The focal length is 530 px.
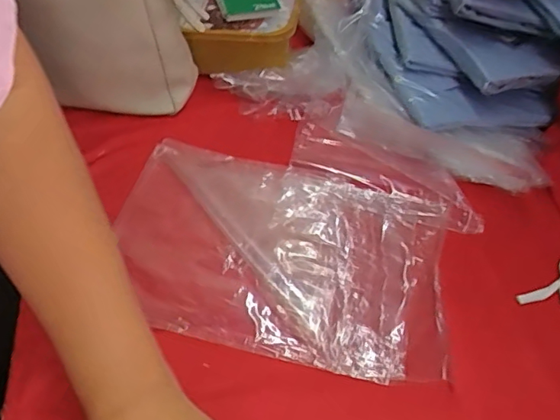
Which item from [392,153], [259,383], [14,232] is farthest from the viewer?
[392,153]

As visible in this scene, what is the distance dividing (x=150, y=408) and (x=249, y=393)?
0.442 ft

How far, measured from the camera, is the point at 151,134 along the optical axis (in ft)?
2.129

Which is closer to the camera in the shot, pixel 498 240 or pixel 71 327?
pixel 71 327

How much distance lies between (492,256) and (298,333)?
0.802ft

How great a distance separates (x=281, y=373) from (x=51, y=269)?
0.237 meters

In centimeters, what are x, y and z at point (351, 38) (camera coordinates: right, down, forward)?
(10.1, -24.3, 74.9)

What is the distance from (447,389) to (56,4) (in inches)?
23.10

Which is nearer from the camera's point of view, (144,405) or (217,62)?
(144,405)

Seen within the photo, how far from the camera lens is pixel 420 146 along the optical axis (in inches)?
26.53

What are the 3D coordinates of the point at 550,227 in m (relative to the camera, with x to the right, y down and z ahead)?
(0.314, 0.020, 0.612)

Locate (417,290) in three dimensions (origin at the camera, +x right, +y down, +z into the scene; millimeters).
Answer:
(141, 83, 541)

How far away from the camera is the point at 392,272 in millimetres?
559

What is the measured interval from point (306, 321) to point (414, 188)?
0.232 metres

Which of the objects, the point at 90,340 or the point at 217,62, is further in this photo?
the point at 217,62

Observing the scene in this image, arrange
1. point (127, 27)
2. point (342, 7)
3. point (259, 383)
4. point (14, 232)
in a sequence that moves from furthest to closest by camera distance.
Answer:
point (342, 7) → point (127, 27) → point (259, 383) → point (14, 232)

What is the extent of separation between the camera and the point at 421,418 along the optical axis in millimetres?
454

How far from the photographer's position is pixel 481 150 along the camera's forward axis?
635mm

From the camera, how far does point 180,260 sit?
538mm

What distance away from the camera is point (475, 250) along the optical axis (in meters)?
0.589

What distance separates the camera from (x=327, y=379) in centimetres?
47.7

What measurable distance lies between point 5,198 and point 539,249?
53.3 centimetres

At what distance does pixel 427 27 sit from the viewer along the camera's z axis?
2.405 ft
